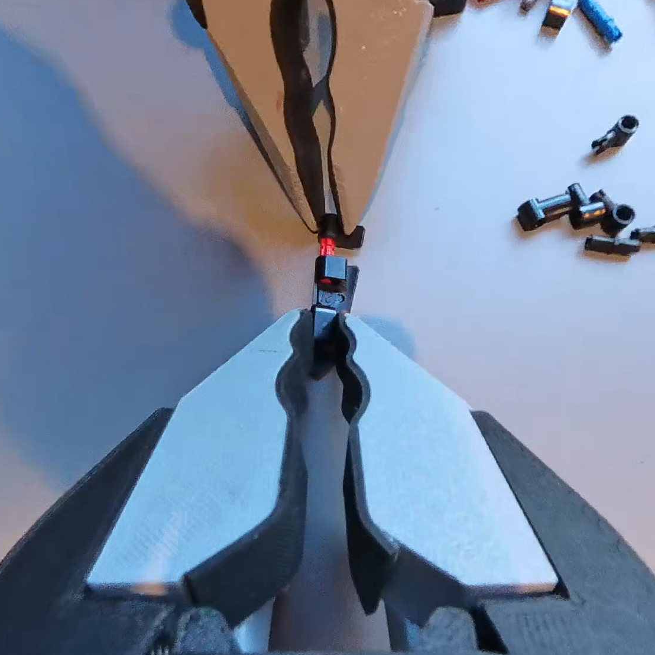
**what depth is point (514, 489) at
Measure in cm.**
7.7 cm

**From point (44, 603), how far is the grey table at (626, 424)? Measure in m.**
0.155 m

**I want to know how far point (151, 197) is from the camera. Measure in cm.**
17.5 cm

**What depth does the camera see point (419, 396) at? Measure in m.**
0.099 m

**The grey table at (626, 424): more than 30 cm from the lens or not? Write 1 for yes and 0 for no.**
0

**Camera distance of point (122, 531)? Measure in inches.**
2.7 in

